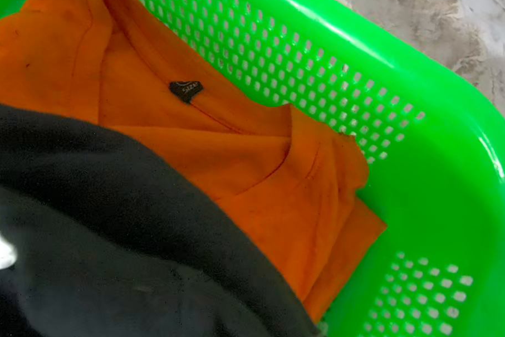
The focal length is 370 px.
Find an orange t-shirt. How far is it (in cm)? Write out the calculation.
Pixel: (200, 137)
Endpoints: (8, 16), (368, 248)
Apparent size = √((368 − 8)² + (248 − 16)²) = 428 px
True size ≈ 26.6 cm
Distance = focal length × true size / apparent size = 370 × 26.6 / 428 = 23.0 cm
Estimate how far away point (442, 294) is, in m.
0.17
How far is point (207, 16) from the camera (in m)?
0.21
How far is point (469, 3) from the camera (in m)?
0.30
